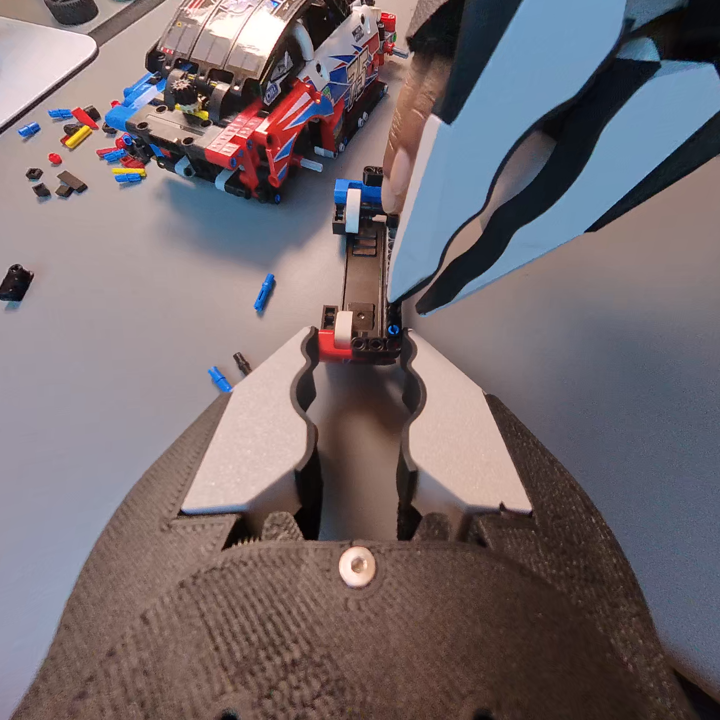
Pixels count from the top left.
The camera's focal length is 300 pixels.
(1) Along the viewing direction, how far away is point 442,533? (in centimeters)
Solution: ~6 centimetres
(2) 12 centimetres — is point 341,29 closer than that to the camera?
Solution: no
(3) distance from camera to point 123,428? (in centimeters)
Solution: ~16 centimetres
